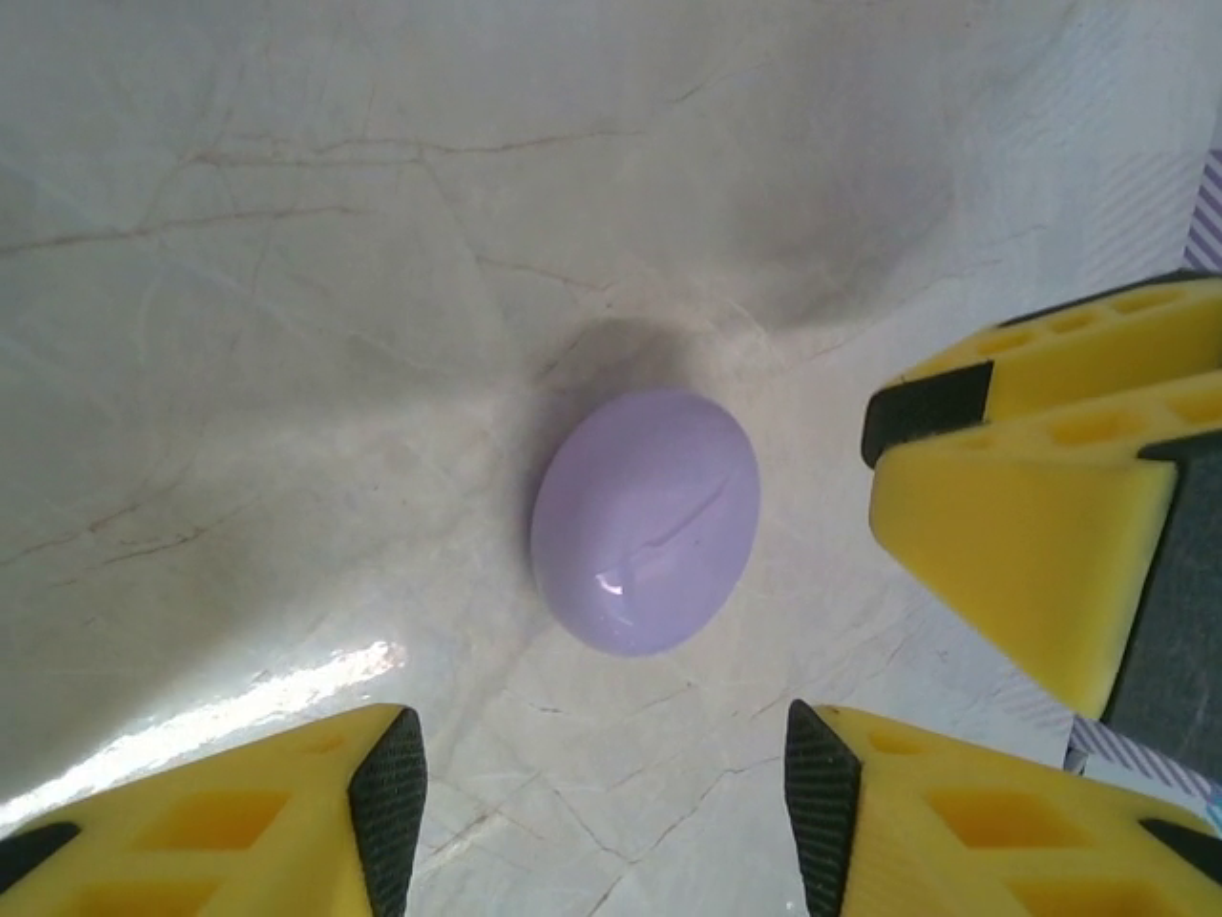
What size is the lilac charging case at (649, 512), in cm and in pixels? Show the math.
Real span ≈ 4.7 cm
Opposite edges: (586, 640), (705, 400)
Span in pixels = √((705 - 586)² + (640 - 400)²) = 268 px
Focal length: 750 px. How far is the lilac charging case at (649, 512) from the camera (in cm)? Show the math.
Depth = focal length · real span / span in pixels = 750 · 4.7 / 268 = 13.2 cm
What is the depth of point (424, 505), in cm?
11.7
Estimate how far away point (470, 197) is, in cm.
11.0
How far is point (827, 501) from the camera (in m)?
0.205
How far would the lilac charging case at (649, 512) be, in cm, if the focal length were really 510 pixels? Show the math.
Depth = focal length · real span / span in pixels = 510 · 4.7 / 268 = 8.9 cm
